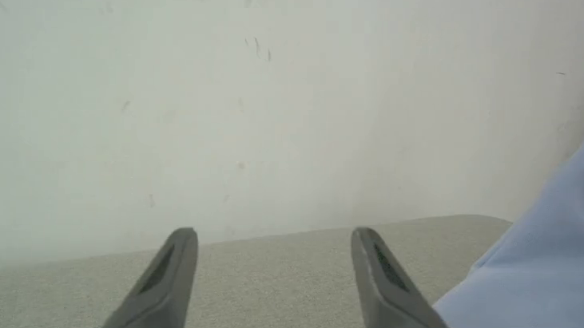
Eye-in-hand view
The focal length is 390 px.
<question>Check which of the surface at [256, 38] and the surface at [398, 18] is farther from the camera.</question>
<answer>The surface at [398, 18]</answer>
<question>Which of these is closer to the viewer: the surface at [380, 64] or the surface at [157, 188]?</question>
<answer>The surface at [157, 188]</answer>
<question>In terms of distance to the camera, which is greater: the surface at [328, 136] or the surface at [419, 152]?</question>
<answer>The surface at [419, 152]</answer>
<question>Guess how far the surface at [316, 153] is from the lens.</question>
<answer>61.8 cm</answer>
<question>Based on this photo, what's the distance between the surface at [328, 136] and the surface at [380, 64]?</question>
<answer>13.3 cm</answer>
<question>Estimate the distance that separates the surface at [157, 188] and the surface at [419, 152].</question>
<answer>45.5 cm</answer>
